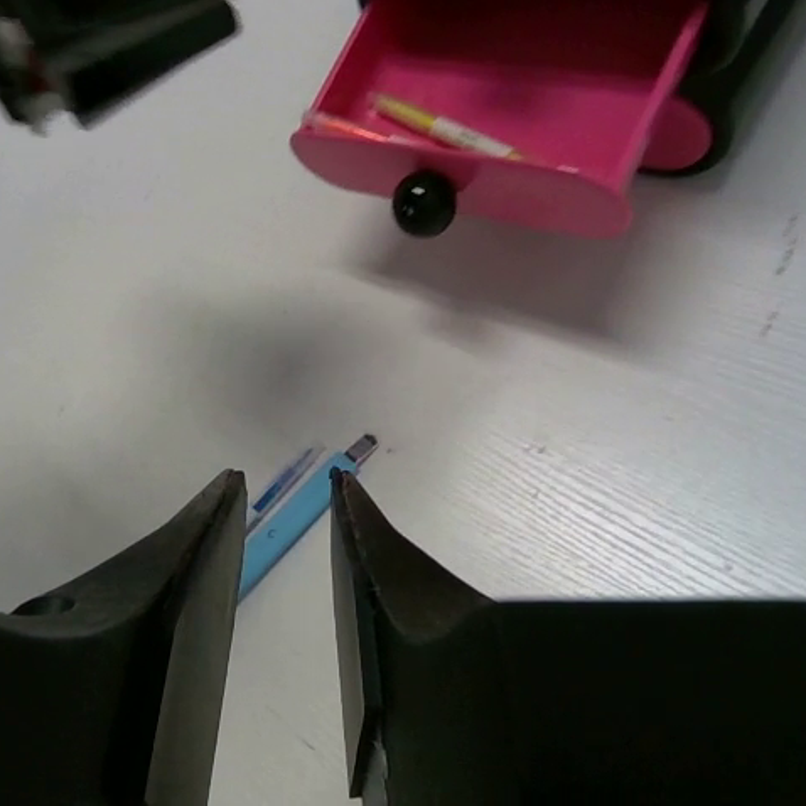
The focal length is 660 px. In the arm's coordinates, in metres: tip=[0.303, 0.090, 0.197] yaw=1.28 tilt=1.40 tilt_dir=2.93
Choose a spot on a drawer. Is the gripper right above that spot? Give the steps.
Drawer: at (569, 80)
Going straight down, the gripper lands at: (476, 628)
Gap right in the picture ≈ 0.089 m
Gap up in the picture ≈ 0.233 m
Picture right, in the arm's axes = (cos(yaw), sin(yaw)) = (cos(1.28), sin(1.28)) = (0.287, 0.958)
Picture up, in the arm's axes = (-sin(yaw), cos(yaw)) = (-0.958, 0.287)
Move = gap right * picture right + gap up * picture up = 0.089 * (0.287, 0.958) + 0.233 * (-0.958, 0.287) = (-0.198, 0.152) m
Goal = tip + move = (0.303, 0.090) + (-0.198, 0.152) = (0.105, 0.242) m
Distance to move = sqrt((-0.198)^2 + 0.152^2) = 0.250 m
Lined up (within 0.02 m)? 0.250 >= 0.02, so no
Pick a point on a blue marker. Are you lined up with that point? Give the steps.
Blue marker: at (265, 548)
Going straight down, the gripper lands at: (476, 628)
Gap right in the picture ≈ -0.106 m
Gap up in the picture ≈ 0.049 m
Picture right, in the arm's axes = (cos(yaw), sin(yaw)) = (cos(1.28), sin(1.28)) = (0.287, 0.958)
Picture up, in the arm's axes = (-sin(yaw), cos(yaw)) = (-0.958, 0.287)
Move = gap right * picture right + gap up * picture up = -0.106 * (0.287, 0.958) + 0.049 * (-0.958, 0.287) = (-0.077, -0.087) m
Goal = tip + move = (0.303, 0.090) + (-0.077, -0.087) = (0.226, 0.003) m
Distance to move = sqrt((-0.077)^2 + (-0.087)^2) = 0.116 m
Lined up (within 0.02 m)? 0.116 >= 0.02, so no
